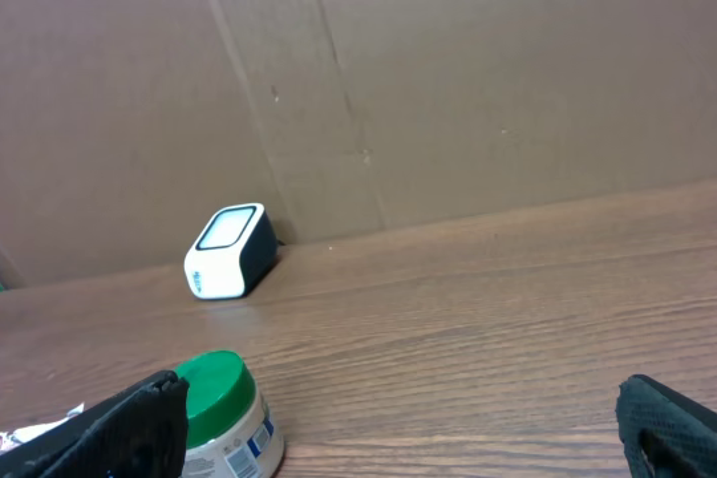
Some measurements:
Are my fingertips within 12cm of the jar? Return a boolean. False
